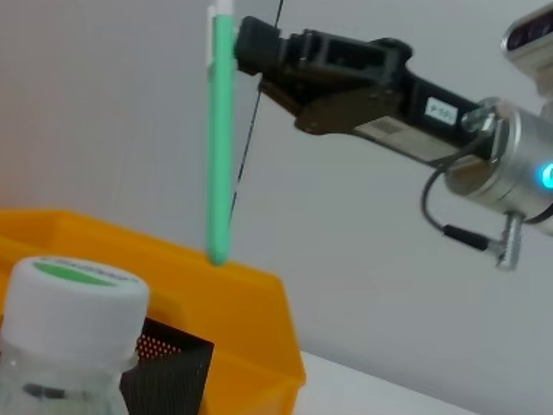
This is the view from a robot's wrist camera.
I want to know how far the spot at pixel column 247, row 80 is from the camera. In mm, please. 924mm
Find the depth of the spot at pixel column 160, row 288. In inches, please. 24.4in
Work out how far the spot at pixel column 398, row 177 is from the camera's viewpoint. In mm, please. 894mm
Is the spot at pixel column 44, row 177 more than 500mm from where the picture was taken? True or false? True
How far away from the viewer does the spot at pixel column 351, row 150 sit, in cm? 91.4cm
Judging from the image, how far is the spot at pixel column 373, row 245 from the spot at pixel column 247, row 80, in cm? 21.7cm
